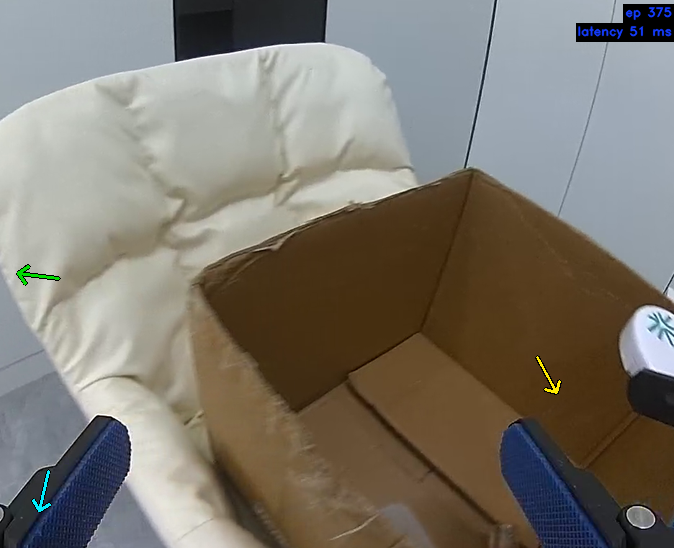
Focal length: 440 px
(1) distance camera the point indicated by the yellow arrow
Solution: ~39.7 centimeters
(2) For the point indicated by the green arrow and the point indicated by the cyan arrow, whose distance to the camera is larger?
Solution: the point indicated by the green arrow
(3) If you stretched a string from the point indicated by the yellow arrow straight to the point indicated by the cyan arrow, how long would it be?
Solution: ~44.3 centimeters
